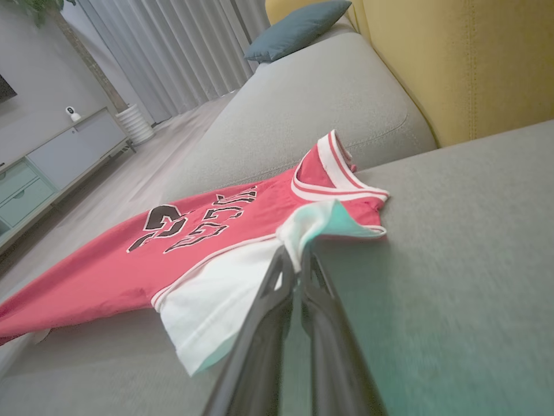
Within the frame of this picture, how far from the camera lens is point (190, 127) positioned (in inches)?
114.89

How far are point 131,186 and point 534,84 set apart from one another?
7.393 feet

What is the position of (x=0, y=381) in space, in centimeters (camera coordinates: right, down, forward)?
(-27.2, 16.9, 26.7)

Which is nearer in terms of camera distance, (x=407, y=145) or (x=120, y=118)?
(x=407, y=145)

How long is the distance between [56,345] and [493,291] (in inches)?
14.31

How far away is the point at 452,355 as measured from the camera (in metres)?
0.123

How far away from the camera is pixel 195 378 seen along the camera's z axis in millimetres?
173

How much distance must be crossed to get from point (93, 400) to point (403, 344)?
21.5cm

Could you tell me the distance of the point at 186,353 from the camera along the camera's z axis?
0.144 metres

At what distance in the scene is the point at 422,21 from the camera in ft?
1.316

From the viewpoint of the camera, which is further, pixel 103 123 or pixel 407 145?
pixel 103 123

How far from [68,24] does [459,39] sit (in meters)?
3.778

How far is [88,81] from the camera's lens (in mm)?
3074

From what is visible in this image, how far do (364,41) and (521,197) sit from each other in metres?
1.055

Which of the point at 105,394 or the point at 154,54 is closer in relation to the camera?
the point at 105,394

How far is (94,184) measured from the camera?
270.4 cm

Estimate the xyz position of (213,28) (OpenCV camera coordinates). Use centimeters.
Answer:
(-68.7, -196.7, 328.5)

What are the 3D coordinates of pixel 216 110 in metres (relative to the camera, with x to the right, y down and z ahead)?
(-0.627, -1.022, 3.111)

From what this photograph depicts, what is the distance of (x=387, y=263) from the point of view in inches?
7.15

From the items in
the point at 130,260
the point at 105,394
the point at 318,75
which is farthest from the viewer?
the point at 318,75

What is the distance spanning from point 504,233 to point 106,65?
4240 mm

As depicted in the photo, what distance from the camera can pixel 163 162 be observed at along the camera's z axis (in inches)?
89.12

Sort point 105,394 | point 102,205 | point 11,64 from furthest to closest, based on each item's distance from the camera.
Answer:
point 11,64, point 102,205, point 105,394
